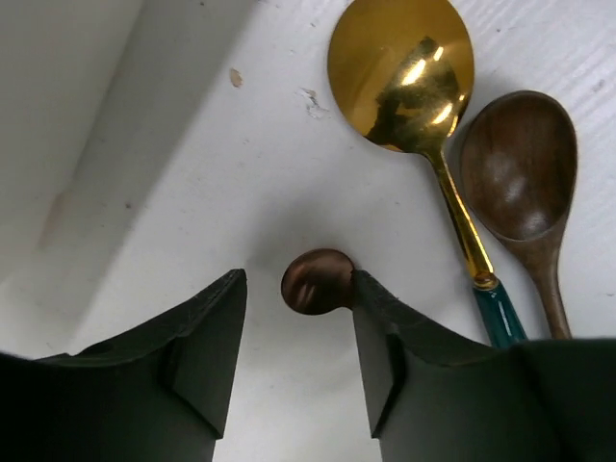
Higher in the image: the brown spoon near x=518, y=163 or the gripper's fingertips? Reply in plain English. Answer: The brown spoon near x=518, y=163 is higher in the image.
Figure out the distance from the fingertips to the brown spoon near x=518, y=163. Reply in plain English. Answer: 86 millimeters away.
